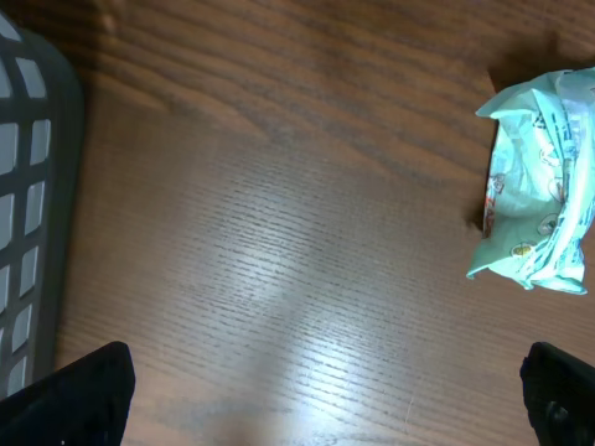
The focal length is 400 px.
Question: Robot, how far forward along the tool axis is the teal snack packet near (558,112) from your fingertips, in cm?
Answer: 11.6 cm

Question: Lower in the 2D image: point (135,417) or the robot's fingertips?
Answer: point (135,417)

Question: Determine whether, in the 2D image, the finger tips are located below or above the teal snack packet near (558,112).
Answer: below

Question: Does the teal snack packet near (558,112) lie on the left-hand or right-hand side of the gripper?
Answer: right

